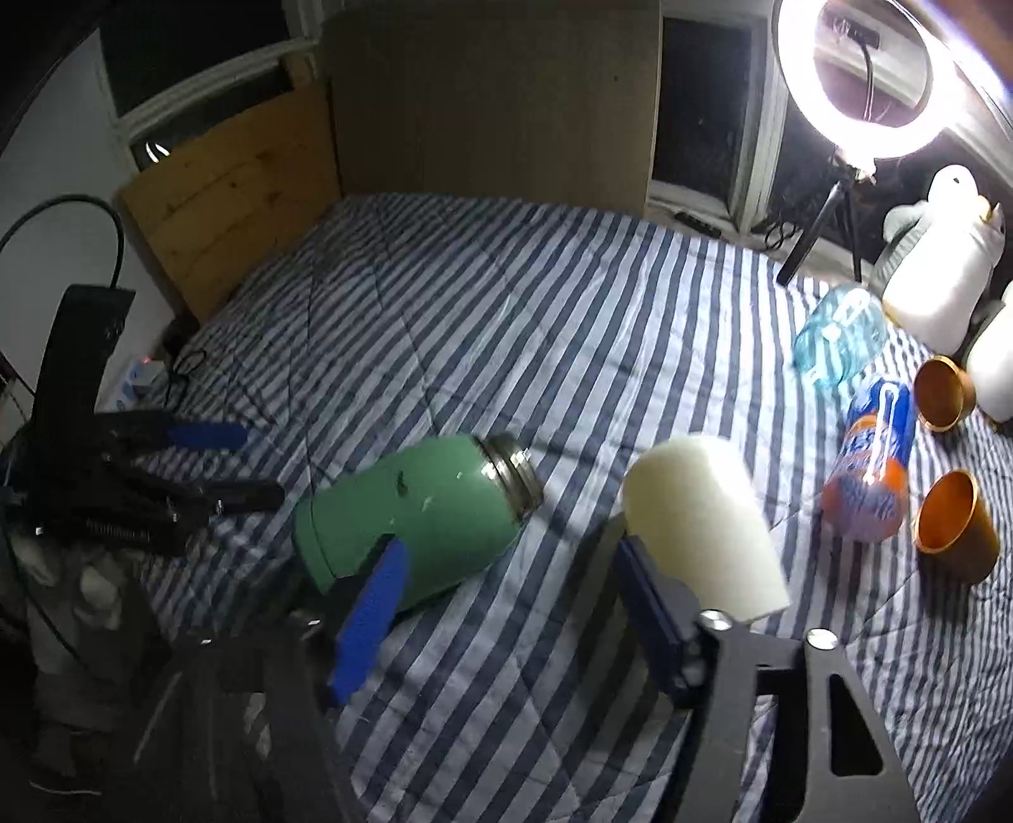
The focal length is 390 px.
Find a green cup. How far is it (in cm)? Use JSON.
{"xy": [455, 498], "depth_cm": 17.0}
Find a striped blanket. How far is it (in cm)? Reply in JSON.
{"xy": [592, 335], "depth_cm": 30.9}
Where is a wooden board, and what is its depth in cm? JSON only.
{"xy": [244, 190], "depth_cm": 41.7}
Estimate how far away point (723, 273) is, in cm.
35.1
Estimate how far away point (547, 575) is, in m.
0.210
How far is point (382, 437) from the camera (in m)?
0.273
